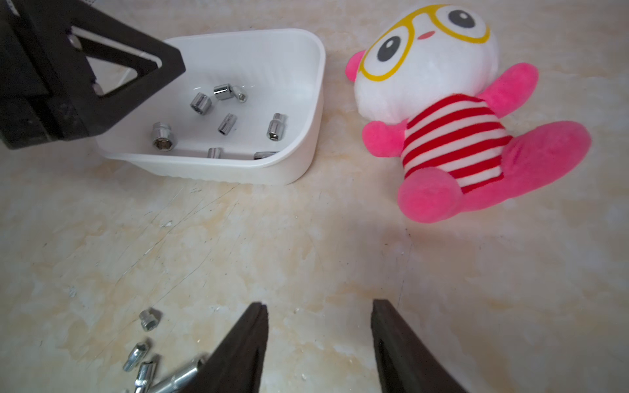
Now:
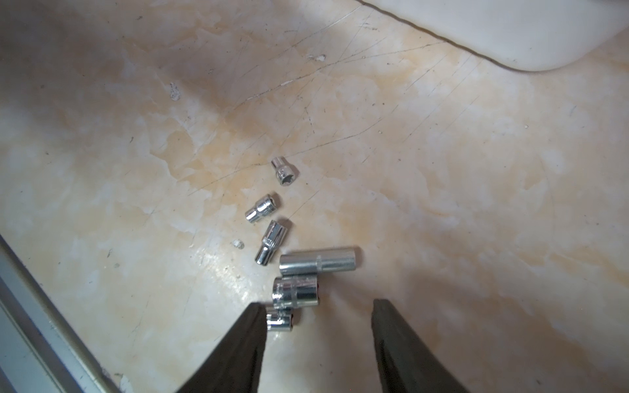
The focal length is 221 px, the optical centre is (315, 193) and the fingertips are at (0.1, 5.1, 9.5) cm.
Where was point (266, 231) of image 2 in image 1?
[138, 374]
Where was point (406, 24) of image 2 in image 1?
[218, 180]
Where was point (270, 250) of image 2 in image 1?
[144, 386]
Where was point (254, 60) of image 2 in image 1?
[125, 243]
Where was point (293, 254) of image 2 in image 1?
[160, 382]
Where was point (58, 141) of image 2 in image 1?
out of view
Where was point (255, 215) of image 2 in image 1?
[130, 364]
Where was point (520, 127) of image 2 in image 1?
[293, 219]
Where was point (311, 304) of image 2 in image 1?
out of view
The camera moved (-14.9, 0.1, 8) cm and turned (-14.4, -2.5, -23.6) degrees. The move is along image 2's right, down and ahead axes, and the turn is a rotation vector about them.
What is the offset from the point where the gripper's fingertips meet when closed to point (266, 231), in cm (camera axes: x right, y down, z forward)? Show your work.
Same point in image 1: (138, 374)
Lens distortion: small
Without the rotation = (138, 374) rotated by (14.4, 2.5, 23.6) degrees = (133, 225)
Shift in x = 133 − 266 = -133 px
Pixels from centre = 133 − 315 = -182 px
Depth = (focal length × move right − pixels from centre × move ahead) / shift = (221 × (-14.9) − (-182) × 8) / (-133) = (-3292.9 − (-1456)) / (-133) = -1836.9 / (-133) = 13.8 cm
Right of the camera ≈ -3.1 cm
Down from the camera ≈ 2.2 cm
Offset = (right, down, depth) − fingertips = (-3.1, 2.2, 13.8) − (0.1, 5.1, 9.5) = (-3.2, -2.9, 4.3) cm
Would closing now pinch that exact spot? no
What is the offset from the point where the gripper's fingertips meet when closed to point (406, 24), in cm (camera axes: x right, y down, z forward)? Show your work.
Same point in image 1: (218, 180)
Lens distortion: small
Without the rotation = (218, 180) rotated by (14.4, 2.5, 23.6) degrees = (248, 86)
Shift in x = 248 − 406 = -158 px
Pixels from centre = 248 − 315 = -67 px
Depth = (focal length × move right − pixels from centre × move ahead) / shift = (221 × (-14.9) − (-67) × 8) / (-158) = (-3292.9 − (-536)) / (-158) = -2756.9 / (-158) = 17.4 cm
Right of the camera ≈ 7.2 cm
Down from the camera ≈ -12.5 cm
Offset = (right, down, depth) − fingertips = (7.2, -12.5, 17.4) − (0.1, 5.1, 9.5) = (7.1, -17.6, 7.9) cm
Would closing now pinch that exact spot? no
